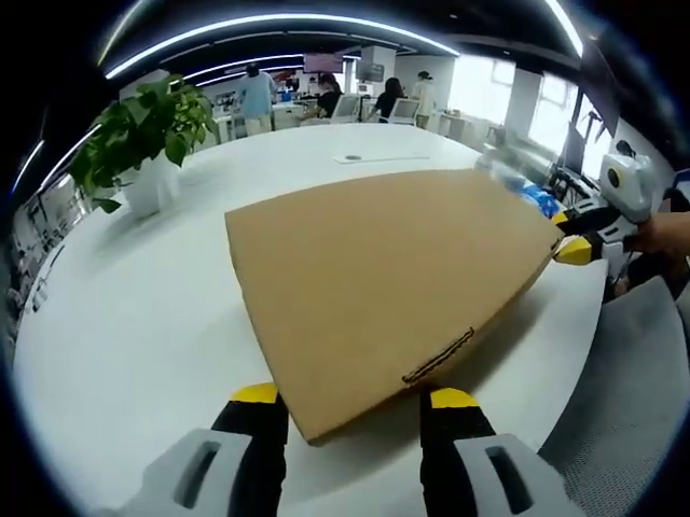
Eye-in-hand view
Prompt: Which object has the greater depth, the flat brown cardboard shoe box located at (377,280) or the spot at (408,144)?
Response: The spot at (408,144).

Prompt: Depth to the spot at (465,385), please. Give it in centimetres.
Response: ~15.9cm.

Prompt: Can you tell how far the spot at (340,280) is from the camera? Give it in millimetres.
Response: ~102mm.

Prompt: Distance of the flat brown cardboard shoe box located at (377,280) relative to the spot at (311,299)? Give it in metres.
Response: ~0.031m.

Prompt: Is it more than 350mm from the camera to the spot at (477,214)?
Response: No.

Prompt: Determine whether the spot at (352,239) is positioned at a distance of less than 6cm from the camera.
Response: No.

